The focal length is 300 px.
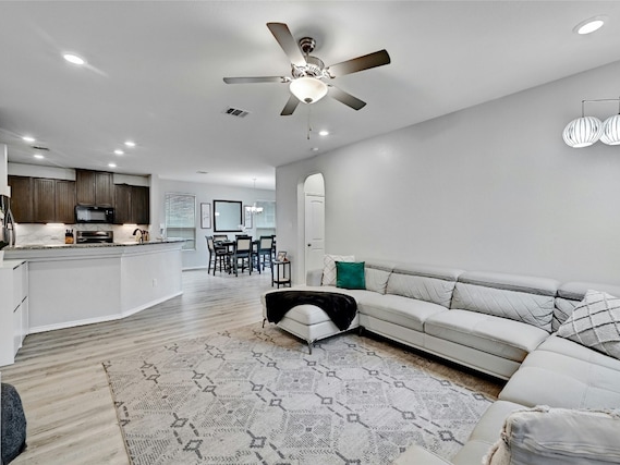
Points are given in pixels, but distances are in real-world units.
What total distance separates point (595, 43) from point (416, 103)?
1482 millimetres

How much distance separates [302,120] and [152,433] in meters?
3.51

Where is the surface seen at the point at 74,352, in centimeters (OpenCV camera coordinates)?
(-256, 131, 333)

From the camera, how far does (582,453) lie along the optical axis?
0.63 meters

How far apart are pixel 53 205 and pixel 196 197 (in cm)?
346

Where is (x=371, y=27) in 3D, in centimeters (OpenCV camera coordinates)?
(43, -142, 207)

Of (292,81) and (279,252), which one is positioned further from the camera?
(279,252)

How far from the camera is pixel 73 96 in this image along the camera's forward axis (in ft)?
10.5

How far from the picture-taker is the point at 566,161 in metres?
2.73

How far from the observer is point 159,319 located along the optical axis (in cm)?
444

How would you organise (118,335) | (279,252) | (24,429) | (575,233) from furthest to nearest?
(279,252)
(118,335)
(575,233)
(24,429)

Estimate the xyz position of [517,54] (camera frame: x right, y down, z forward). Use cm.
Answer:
(168, -144, 237)

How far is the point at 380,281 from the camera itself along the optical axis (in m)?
4.01

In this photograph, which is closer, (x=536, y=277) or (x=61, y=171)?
(x=536, y=277)

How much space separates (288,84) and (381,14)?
1.21 m

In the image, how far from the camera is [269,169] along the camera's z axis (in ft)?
23.4

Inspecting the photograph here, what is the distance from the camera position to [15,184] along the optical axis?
21.2ft

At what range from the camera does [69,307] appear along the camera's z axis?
13.6 ft

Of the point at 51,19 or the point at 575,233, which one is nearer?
the point at 51,19

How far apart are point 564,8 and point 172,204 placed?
9278 mm

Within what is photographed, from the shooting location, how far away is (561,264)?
276 cm

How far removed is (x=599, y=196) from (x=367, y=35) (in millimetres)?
2430

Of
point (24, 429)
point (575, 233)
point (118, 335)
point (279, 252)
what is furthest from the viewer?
point (279, 252)
